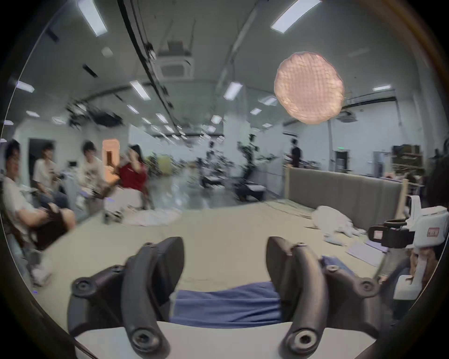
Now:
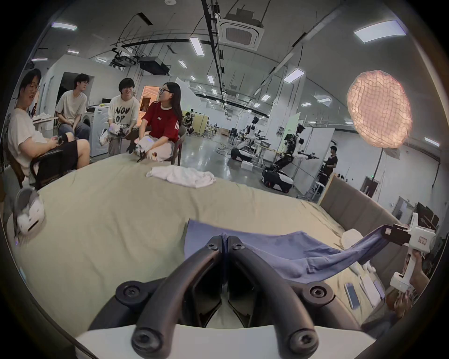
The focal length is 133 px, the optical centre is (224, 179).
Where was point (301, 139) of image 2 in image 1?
[255, 147]
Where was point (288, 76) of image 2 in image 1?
[227, 92]
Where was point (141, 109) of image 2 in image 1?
[106, 165]
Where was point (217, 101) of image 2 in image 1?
[175, 136]
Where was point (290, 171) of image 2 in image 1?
[258, 179]
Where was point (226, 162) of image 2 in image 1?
[199, 192]
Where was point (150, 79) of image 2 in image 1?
[106, 133]
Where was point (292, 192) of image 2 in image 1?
[268, 197]
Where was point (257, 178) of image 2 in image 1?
[231, 197]
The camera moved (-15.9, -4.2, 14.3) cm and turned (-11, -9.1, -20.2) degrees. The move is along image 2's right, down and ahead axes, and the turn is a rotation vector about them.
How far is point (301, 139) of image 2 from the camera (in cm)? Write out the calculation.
In image 1: (255, 147)
Lens distortion: too large to triangulate
Depth ≈ 229.7 cm
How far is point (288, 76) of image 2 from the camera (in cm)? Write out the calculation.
In image 1: (227, 92)
Lens distortion: too large to triangulate
Depth ≈ 324.1 cm
